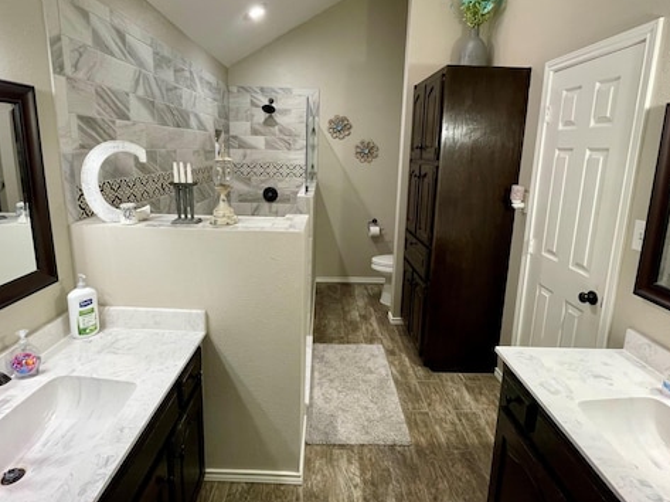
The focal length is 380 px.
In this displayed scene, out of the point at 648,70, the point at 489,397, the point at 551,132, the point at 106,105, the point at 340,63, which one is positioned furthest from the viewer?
the point at 340,63

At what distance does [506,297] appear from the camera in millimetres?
2811

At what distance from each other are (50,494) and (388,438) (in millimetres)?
1796

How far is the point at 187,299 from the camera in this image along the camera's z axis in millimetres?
1734

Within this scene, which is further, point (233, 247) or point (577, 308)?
point (577, 308)

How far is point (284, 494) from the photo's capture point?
200 cm

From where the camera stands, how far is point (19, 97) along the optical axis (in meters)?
1.27

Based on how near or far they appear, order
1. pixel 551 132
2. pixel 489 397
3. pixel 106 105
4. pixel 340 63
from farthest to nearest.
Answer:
pixel 340 63, pixel 489 397, pixel 551 132, pixel 106 105

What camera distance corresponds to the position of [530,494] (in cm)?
144

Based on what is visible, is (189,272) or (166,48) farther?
(166,48)

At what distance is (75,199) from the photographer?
165 cm

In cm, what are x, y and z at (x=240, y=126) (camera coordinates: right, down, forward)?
(-109, -144, 424)

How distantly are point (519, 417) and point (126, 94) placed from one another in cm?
245

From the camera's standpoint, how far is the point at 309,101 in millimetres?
4148

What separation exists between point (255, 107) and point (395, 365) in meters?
3.08

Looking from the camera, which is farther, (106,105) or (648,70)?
(106,105)

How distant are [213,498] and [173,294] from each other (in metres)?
1.04

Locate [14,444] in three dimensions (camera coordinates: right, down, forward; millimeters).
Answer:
(-950, 565, 1170)

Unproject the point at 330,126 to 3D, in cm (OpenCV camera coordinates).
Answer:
(-5, -145, 429)

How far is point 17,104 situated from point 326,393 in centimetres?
234

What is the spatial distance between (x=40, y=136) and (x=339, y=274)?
3679 millimetres

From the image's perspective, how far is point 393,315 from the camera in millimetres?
3787

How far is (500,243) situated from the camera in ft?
8.96
